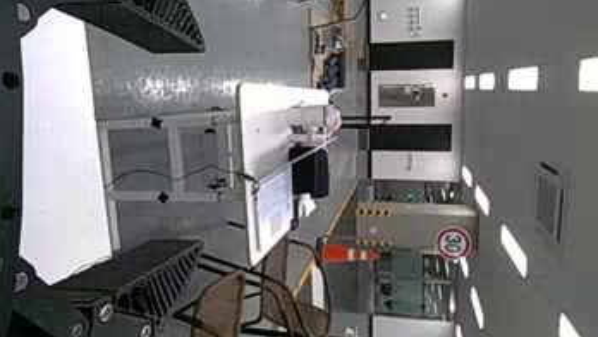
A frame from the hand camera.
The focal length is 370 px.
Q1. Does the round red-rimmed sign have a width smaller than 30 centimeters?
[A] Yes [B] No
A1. B

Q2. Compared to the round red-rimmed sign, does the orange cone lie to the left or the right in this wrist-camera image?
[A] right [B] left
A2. B

